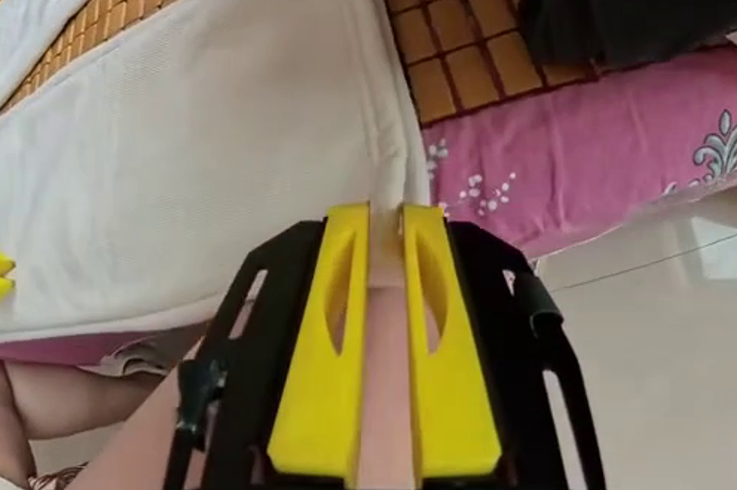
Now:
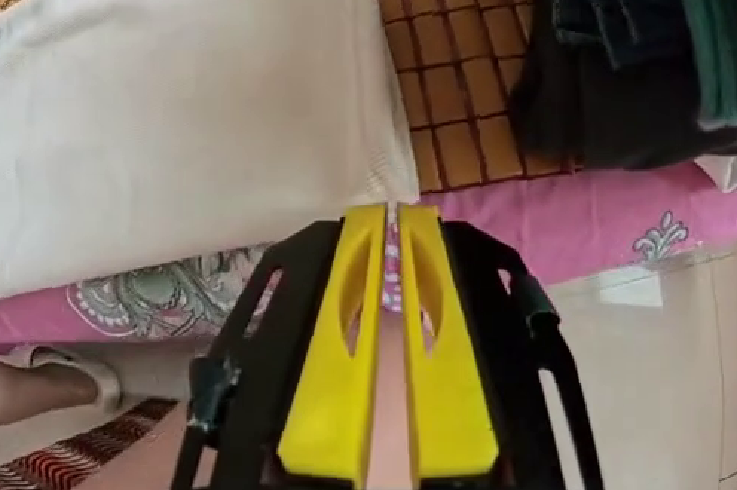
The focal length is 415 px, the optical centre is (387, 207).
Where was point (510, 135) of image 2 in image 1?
[523, 49]
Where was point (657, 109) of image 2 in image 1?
out of view
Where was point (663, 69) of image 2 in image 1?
out of view
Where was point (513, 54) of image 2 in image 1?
out of view
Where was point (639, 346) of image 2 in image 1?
out of view
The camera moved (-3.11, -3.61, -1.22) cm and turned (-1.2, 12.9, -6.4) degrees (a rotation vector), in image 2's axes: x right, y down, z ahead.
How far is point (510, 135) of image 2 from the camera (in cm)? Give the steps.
Match in image 1: (523, 49)
Lens distortion: too large to triangulate
Estimated depth ≈ 20.4 cm
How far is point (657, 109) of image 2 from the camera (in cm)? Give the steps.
Match in image 1: out of view, so can't triangulate
Estimated depth ≈ 15.7 cm
